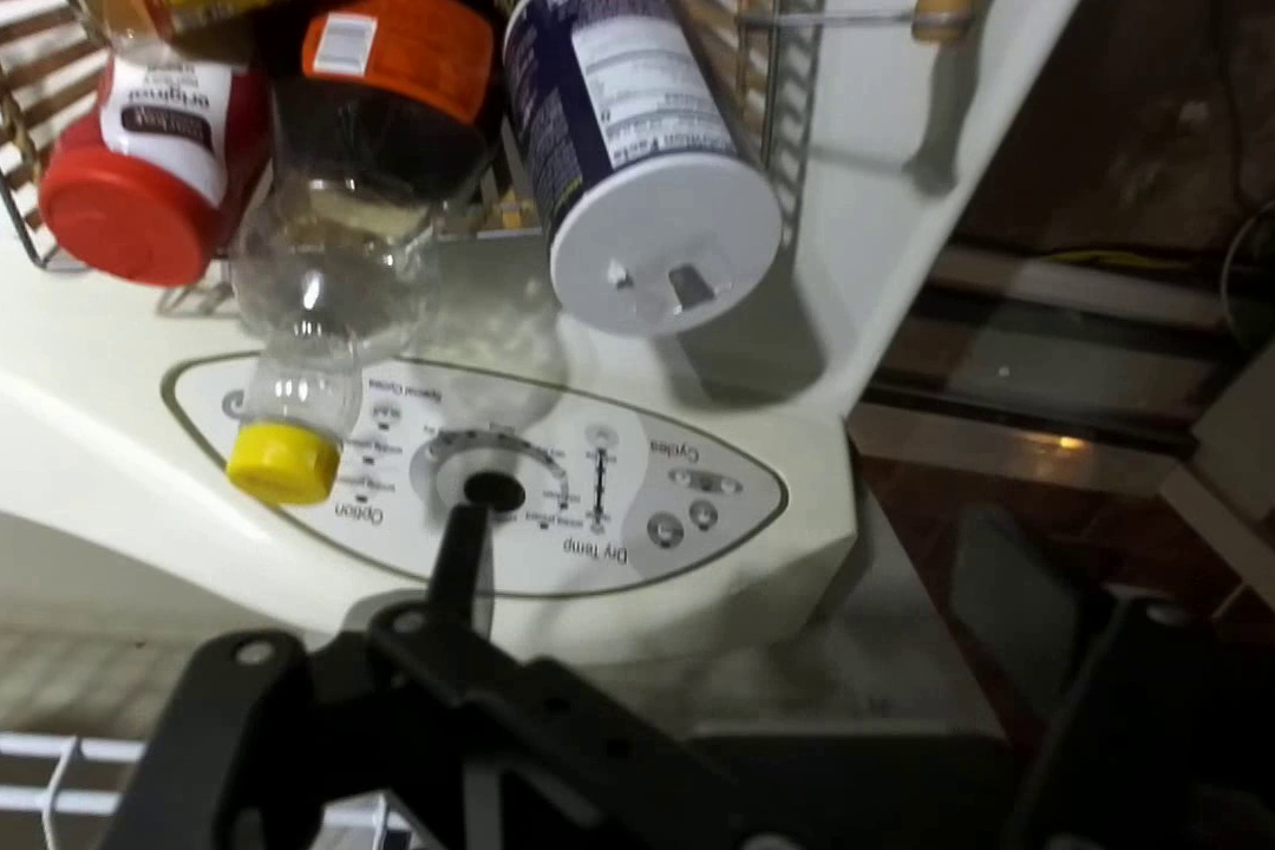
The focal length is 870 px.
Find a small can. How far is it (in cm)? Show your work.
Pixel: (658, 208)
Endpoints: (532, 183), (731, 134)
Span in the image = sqrt((731 - 532)**2 + (183 - 134)**2) = 205 px
Physical span ~ 7.4 cm
Depth = focal length * physical span / span in the image = 870 * 7.4 / 205 = 31.4 cm
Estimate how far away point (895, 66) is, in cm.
44.8
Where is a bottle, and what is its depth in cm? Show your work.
Pixel: (301, 405)
Endpoints: (266, 501), (331, 318)
Span in the image = sqrt((331 - 266)**2 + (501 - 318)**2) = 194 px
Physical span ~ 6.8 cm
Depth = focal length * physical span / span in the image = 870 * 6.8 / 194 = 30.5 cm
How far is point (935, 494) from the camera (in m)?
1.747
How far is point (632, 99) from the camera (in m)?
0.298
